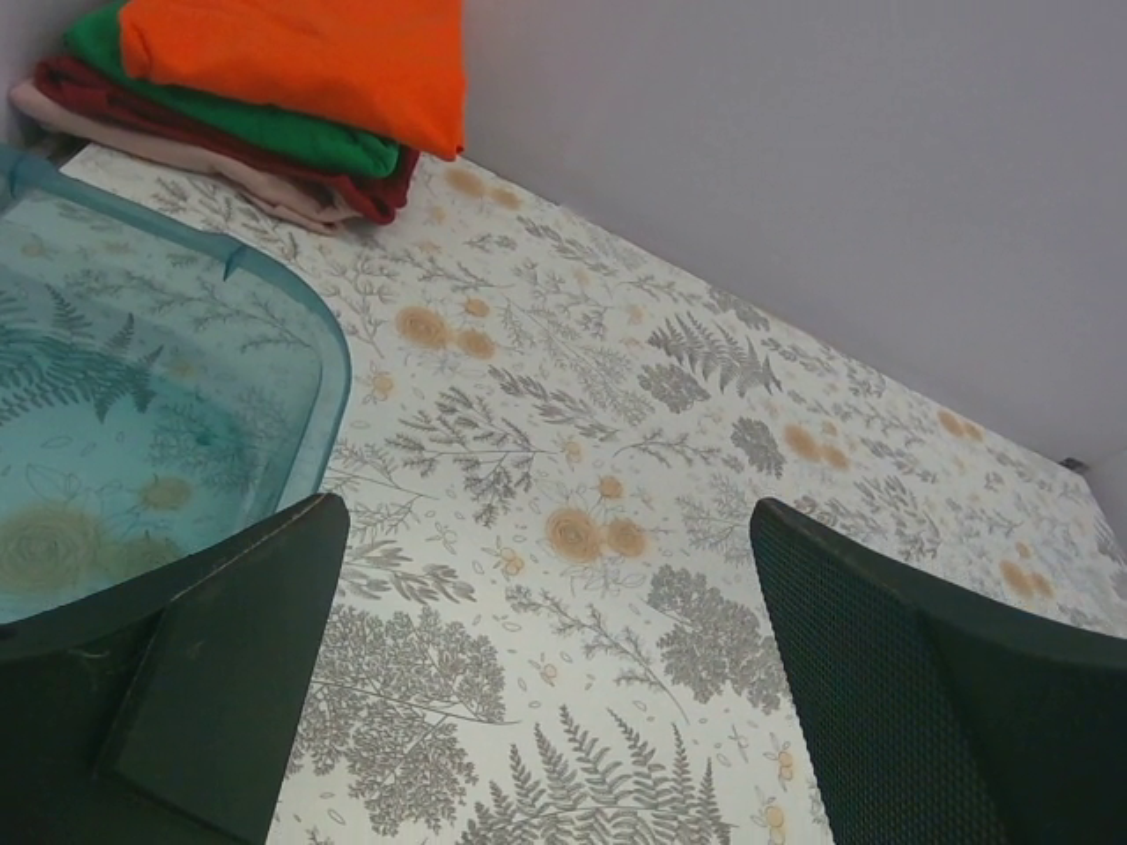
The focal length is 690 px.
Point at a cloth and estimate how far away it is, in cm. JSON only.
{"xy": [374, 66], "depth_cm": 46.3}
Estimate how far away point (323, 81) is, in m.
0.444
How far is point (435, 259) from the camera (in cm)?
54.4
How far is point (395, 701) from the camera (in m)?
0.333
